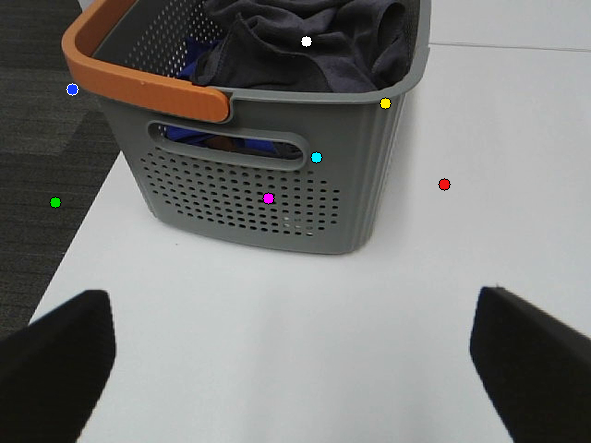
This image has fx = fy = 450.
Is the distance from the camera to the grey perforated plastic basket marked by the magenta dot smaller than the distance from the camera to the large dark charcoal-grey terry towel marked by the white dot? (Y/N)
Y.
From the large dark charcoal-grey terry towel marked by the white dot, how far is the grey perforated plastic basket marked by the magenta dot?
Roughly 22.4 centimetres.
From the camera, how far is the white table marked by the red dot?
Roughly 49.9 centimetres.
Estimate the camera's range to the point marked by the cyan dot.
Depth: 32.9 centimetres.
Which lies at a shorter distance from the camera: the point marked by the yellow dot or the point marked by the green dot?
The point marked by the yellow dot is nearer the lens.
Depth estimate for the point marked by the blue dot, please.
Close to 176.8 centimetres.
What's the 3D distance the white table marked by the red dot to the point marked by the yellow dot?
They're about 23.6 centimetres apart.
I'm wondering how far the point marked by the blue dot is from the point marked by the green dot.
About 60.0 centimetres, straight-line.
